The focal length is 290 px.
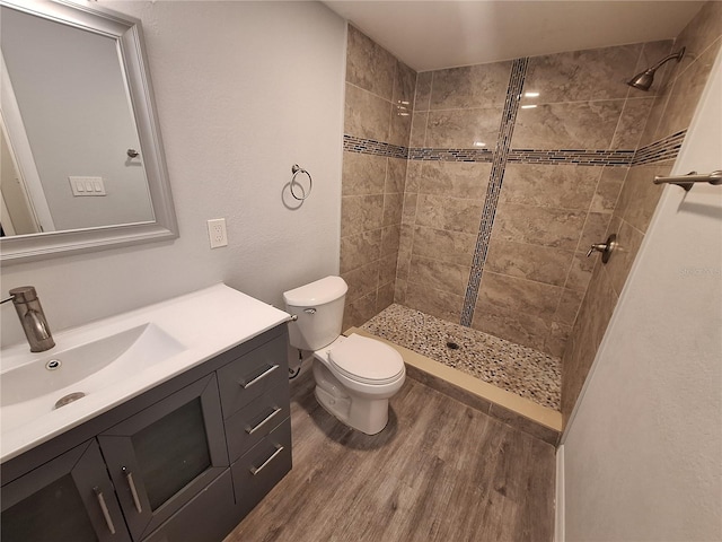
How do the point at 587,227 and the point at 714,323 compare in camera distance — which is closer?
the point at 714,323

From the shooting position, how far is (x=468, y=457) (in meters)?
1.51

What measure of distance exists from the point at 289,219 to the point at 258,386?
0.89 meters

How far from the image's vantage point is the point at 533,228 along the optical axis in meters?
2.09

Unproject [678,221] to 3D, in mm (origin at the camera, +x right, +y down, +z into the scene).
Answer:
(958, -148, 867)

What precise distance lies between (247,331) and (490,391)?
1.56 metres

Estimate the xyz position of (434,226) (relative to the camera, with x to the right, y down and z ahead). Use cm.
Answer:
(64, -39, 250)

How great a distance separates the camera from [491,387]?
184 cm

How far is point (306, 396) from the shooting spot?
1.86 meters

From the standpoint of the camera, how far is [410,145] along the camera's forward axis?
2420 mm

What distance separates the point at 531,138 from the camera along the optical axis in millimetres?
1959

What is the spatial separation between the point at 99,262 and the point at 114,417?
1.84 ft

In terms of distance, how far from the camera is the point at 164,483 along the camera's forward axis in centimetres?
89

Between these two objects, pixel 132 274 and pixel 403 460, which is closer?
pixel 132 274

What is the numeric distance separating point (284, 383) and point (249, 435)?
215 millimetres

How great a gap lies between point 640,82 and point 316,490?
2507mm

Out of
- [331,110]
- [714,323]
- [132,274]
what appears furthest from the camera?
[331,110]

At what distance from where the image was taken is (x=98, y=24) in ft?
2.81

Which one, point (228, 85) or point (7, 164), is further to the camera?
point (228, 85)

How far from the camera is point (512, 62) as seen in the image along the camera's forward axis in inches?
74.9

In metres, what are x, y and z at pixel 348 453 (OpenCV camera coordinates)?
(-0.07, 0.96, 1.51)

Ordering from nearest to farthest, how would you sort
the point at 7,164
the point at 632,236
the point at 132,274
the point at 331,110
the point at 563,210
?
the point at 7,164
the point at 132,274
the point at 632,236
the point at 331,110
the point at 563,210

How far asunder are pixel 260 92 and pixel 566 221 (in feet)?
6.69
